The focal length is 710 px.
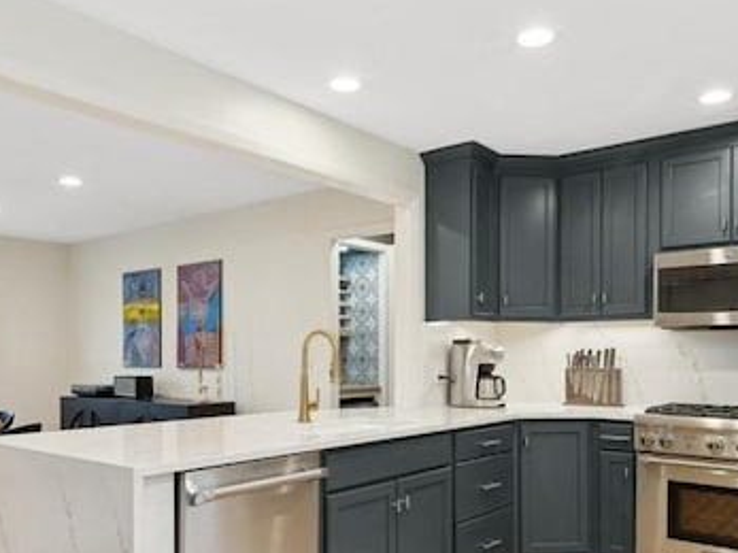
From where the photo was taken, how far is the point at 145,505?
6.52 ft

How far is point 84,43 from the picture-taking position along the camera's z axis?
2.65m

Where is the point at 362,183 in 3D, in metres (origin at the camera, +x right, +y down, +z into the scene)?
(-0.04, -0.49, 3.92)

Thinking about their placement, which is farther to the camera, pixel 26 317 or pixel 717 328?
pixel 26 317

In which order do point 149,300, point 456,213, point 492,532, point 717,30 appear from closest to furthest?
point 717,30 → point 492,532 → point 456,213 → point 149,300

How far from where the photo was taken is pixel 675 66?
3.16 meters

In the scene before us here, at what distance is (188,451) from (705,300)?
9.42 feet

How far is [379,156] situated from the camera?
4073mm

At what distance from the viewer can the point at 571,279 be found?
437cm

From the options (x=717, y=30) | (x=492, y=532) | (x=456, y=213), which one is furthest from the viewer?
(x=456, y=213)

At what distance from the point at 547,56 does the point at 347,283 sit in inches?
131

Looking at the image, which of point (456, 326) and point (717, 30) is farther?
point (456, 326)

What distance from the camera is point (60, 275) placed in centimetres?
782

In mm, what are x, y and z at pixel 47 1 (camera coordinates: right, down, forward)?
(-1114, -946, 2534)

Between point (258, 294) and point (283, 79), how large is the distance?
293 cm

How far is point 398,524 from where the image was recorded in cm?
297

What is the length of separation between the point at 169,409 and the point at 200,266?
1322 millimetres

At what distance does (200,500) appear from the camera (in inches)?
83.6

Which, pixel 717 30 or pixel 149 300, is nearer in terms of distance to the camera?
pixel 717 30

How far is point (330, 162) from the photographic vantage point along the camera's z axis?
12.2ft

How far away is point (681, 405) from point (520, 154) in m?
1.75

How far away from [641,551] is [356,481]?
179 cm

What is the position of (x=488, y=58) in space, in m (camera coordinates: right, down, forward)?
(0.49, -0.90, 3.06)
